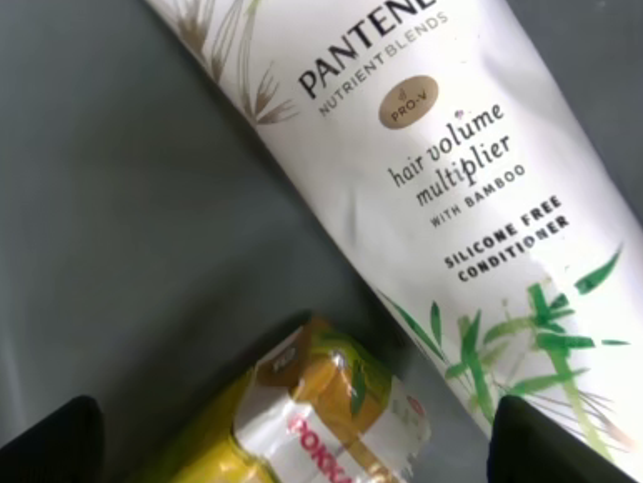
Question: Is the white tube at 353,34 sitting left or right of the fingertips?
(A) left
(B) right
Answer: B

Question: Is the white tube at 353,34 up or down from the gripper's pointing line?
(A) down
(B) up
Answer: B

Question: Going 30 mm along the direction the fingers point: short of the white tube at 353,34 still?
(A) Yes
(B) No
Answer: A

